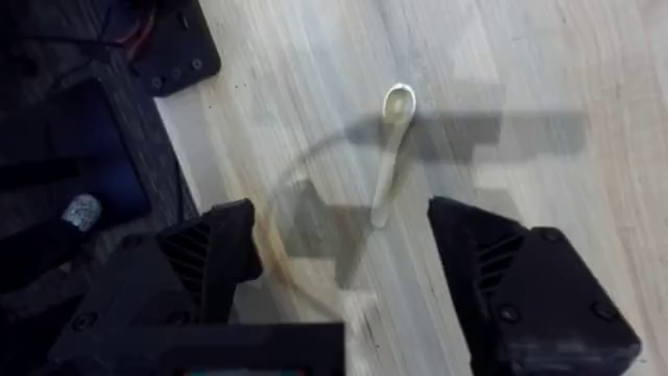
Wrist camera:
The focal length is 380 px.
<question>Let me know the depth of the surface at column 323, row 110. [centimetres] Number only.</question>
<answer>29.7</answer>
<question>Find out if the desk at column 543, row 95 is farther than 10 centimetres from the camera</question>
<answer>Yes.</answer>
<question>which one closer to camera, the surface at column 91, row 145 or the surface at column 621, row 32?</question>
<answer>surface at column 621, row 32</answer>
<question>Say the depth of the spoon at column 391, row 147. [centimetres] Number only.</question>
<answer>28.7</answer>
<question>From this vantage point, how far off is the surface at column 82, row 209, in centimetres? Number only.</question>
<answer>140.3</answer>
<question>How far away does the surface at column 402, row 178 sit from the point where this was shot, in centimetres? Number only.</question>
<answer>29.4</answer>
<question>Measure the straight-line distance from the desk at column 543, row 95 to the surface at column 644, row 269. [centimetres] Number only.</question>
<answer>14.3</answer>
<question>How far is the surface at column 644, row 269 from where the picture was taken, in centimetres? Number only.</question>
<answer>26.9</answer>
